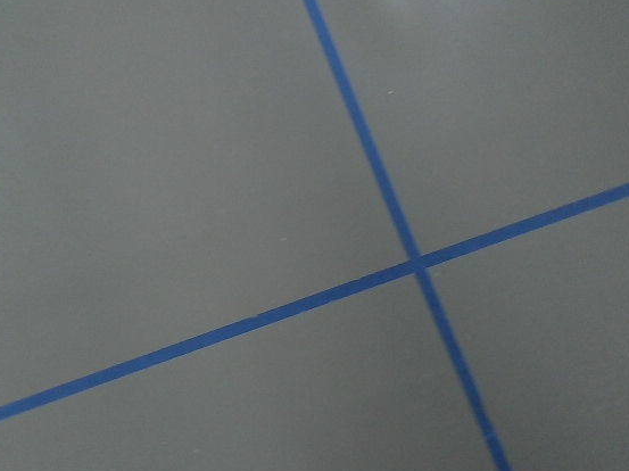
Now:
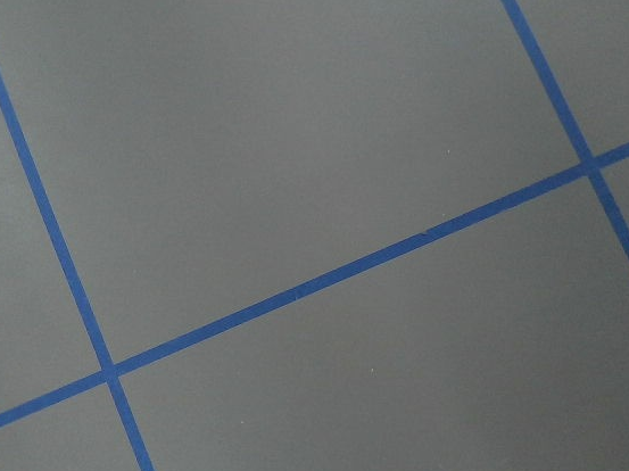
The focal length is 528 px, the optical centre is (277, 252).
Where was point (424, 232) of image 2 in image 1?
[255, 317]
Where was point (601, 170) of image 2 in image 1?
[427, 268]
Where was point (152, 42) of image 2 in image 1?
[13, 110]
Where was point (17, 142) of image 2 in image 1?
out of view
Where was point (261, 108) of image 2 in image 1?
[110, 183]
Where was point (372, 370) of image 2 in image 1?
[193, 450]
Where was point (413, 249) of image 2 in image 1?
[243, 333]
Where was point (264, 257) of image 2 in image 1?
[99, 330]
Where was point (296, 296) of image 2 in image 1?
[126, 371]
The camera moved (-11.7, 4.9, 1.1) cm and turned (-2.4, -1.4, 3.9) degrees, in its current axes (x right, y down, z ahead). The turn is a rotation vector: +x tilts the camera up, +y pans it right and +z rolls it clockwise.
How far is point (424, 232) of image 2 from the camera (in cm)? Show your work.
In image 1: (255, 317)
Lens distortion: small
Without the rotation = (255, 317) rotated by (2.4, 1.4, -3.9) degrees = (272, 296)
Shift in x = 272 − 424 = -152 px
Pixels from centre = 272 − 277 = -5 px
Depth = (focal length × move right − pixels from centre × move ahead) ÷ shift = (528 × (-11.7) − (-5) × 1.1) ÷ (-152) = (-6177.6 − (-5.5)) ÷ (-152) = -6172.1 ÷ (-152) = 40.6 cm
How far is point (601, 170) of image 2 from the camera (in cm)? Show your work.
In image 1: (427, 268)
Lens distortion: small
Without the rotation = (427, 268) rotated by (2.4, 1.4, -3.9) degrees = (441, 235)
Shift in x = 441 − 601 = -160 px
Pixels from centre = 441 − 277 = 164 px
Depth = (focal length × move right − pixels from centre × move ahead) ÷ shift = (528 × (-11.7) − 164 × 1.1) ÷ (-160) = (-6177.6 − 180.4) ÷ (-160) = -6358 ÷ (-160) = 39.7 cm
